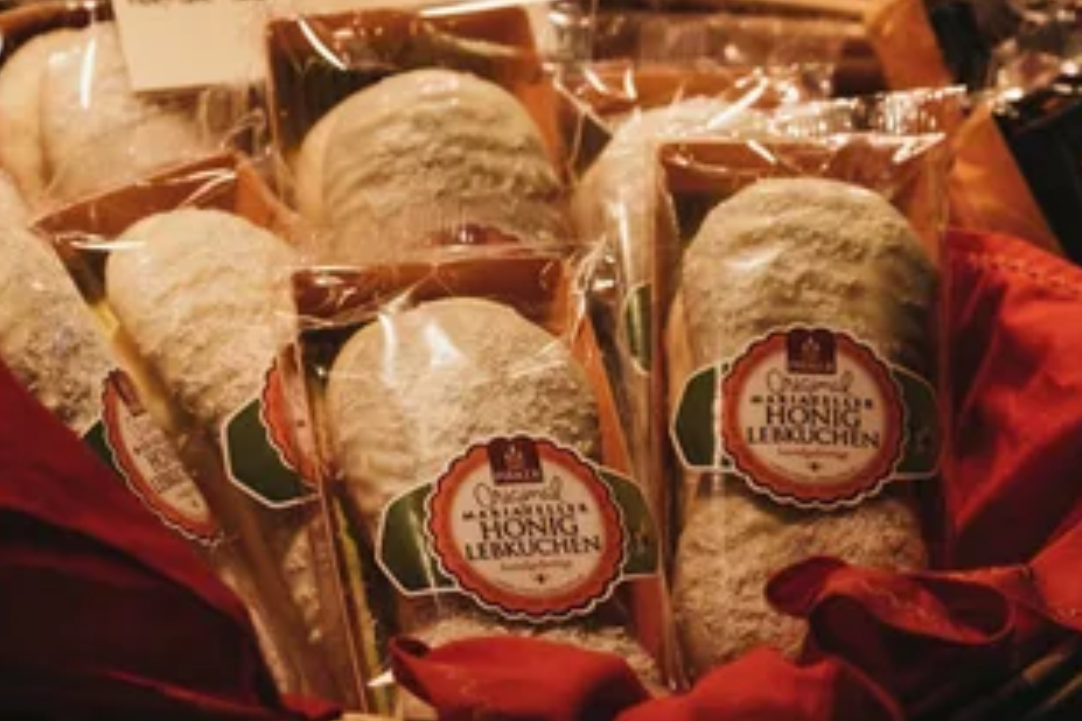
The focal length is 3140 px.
**Does the plastic packaging at 796,362 stretch wider than 0.1 m?**
no

**Distance of the plastic packaging at 796,362 from the lens (m)?**
0.769

